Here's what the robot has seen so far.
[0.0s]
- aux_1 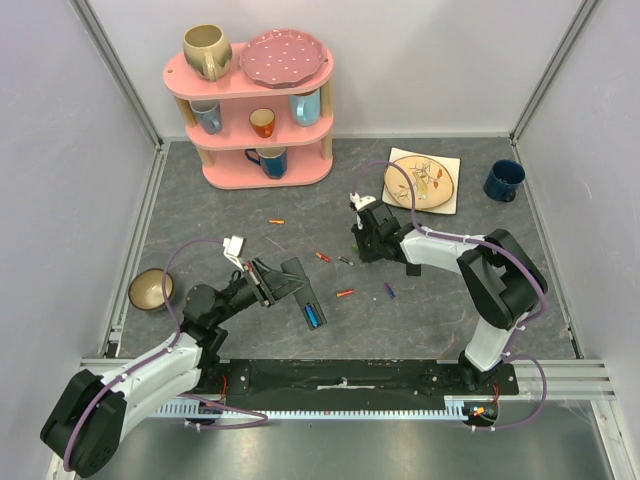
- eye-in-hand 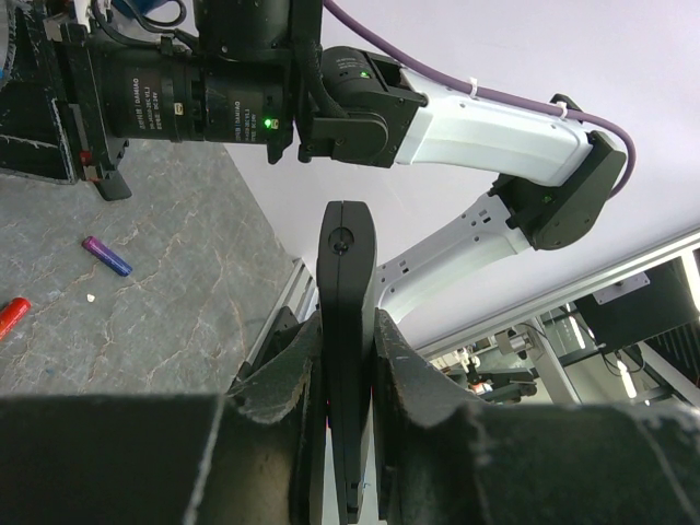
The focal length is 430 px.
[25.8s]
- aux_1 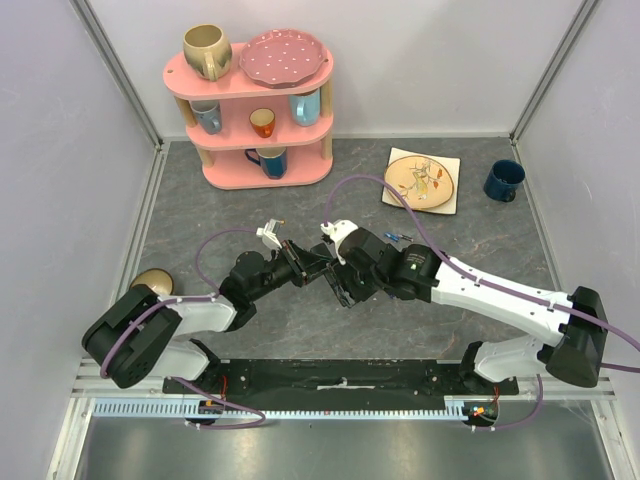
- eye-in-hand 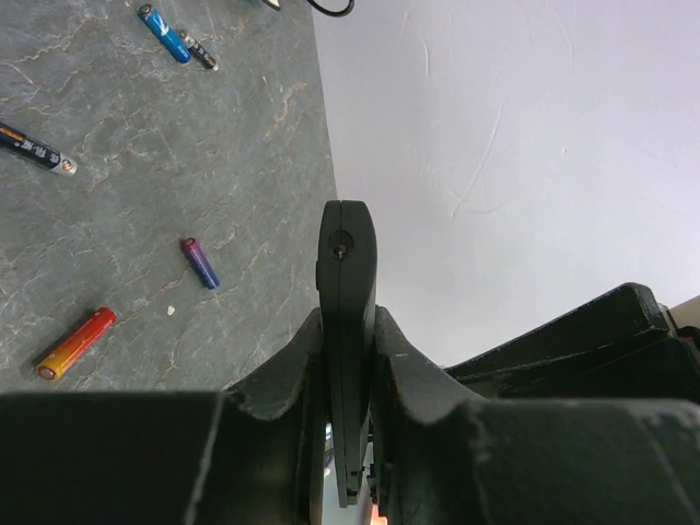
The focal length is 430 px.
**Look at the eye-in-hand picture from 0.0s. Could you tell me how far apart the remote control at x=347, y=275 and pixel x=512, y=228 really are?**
37.2 cm

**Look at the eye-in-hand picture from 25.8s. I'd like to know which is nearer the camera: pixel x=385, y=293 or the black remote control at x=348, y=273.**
the black remote control at x=348, y=273

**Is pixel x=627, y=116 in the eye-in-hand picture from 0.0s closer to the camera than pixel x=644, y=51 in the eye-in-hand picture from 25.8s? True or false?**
false

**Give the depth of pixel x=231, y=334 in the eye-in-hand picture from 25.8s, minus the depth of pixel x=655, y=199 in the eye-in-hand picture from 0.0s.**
-43.5 cm

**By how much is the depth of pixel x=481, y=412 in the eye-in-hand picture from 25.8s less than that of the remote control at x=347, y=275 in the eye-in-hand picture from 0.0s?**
6.3 cm

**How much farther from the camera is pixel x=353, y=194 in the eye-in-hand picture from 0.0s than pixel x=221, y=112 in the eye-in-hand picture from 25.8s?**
43.9 cm

